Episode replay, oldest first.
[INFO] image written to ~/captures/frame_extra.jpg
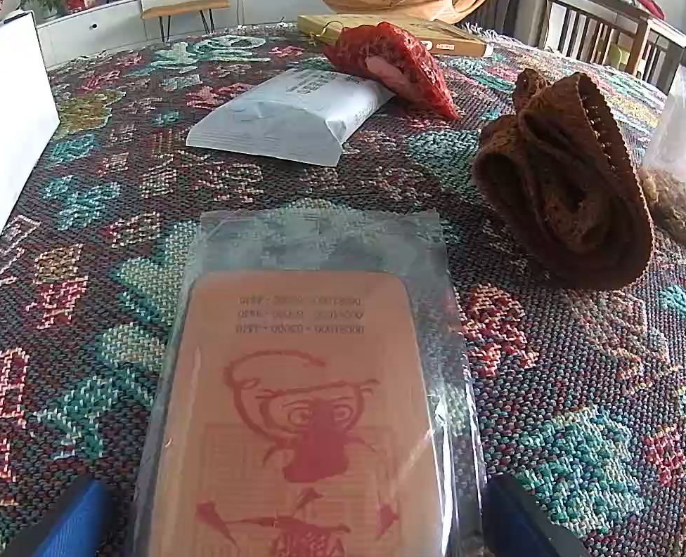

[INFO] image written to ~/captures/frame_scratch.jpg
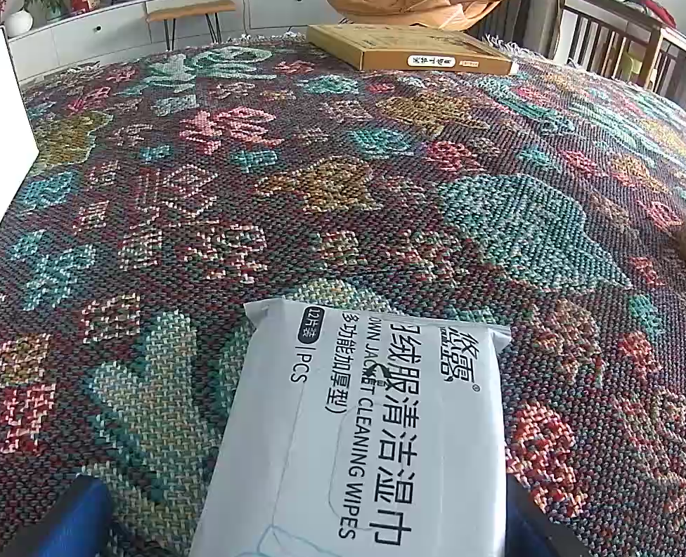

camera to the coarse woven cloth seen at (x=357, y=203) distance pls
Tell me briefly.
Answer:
7.8 in.
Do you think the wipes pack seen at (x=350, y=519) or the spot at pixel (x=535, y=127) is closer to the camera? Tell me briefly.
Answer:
The wipes pack seen at (x=350, y=519) is the nearer one.
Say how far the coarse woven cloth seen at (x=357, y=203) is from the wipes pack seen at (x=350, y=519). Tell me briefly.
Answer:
Just about 5.8 in.
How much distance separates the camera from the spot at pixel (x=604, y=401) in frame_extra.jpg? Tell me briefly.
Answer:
5.2 in, roughly.
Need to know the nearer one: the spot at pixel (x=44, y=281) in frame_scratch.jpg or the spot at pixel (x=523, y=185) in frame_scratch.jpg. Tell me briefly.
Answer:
Pretty sure it's the spot at pixel (x=44, y=281) in frame_scratch.jpg.
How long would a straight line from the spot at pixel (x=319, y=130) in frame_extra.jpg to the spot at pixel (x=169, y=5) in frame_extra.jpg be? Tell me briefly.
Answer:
Somewhere around 101.3 in.
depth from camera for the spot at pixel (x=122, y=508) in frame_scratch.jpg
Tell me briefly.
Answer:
It's roughly 3.6 in from the lens.
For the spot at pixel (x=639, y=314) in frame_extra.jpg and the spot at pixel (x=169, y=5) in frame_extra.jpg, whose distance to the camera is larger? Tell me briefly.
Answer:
The spot at pixel (x=169, y=5) in frame_extra.jpg sits farther back.
